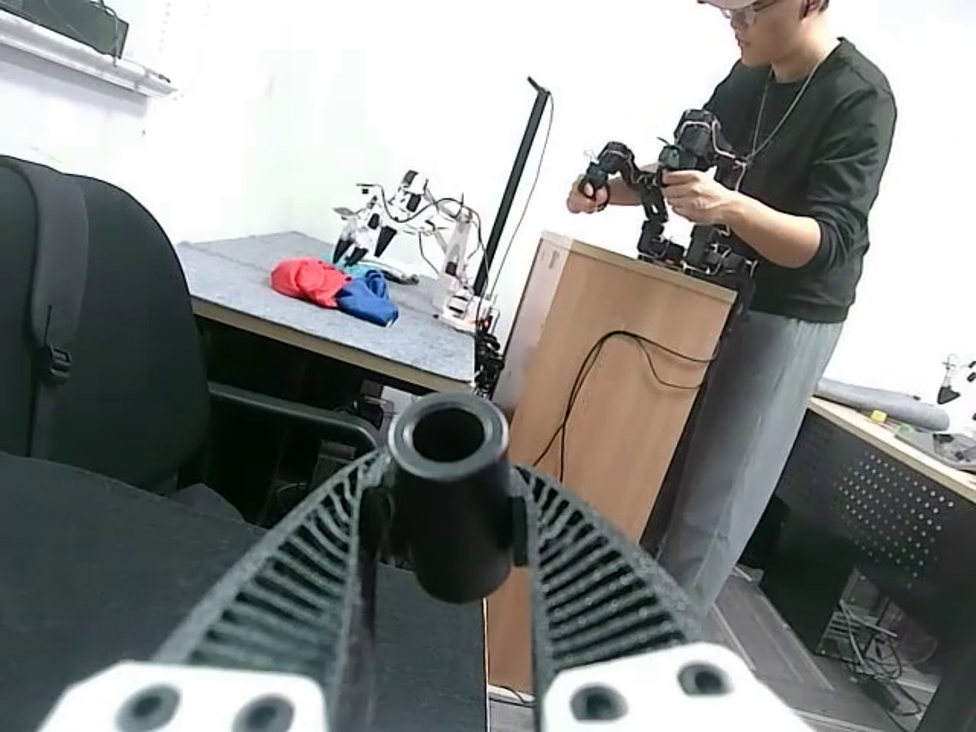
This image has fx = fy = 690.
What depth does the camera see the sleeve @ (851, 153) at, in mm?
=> 1228 mm.
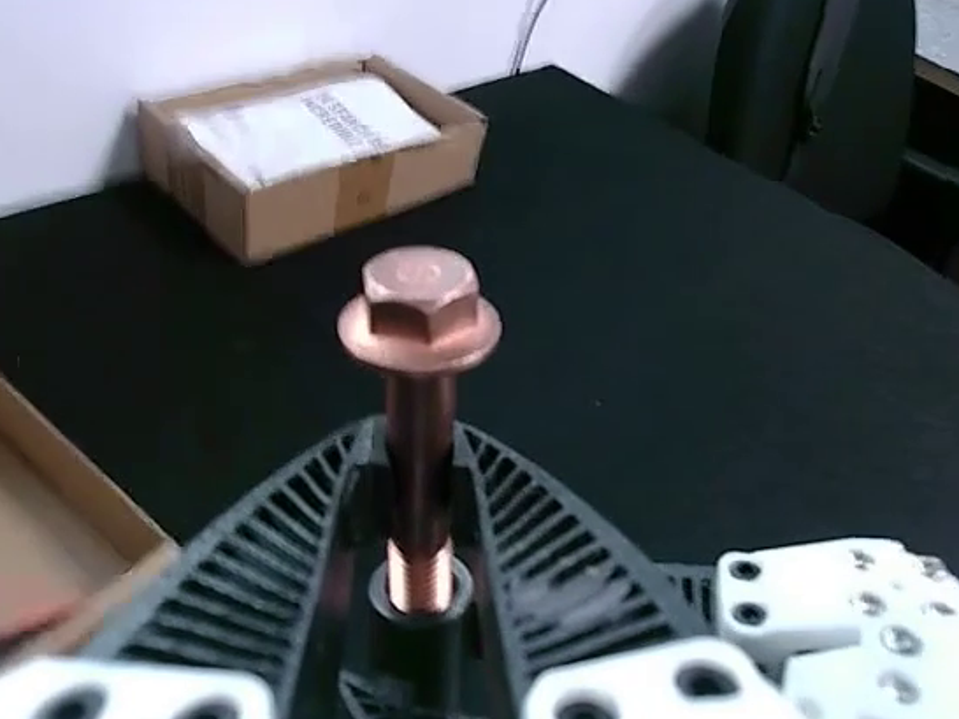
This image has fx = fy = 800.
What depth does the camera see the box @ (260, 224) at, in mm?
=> 415 mm.
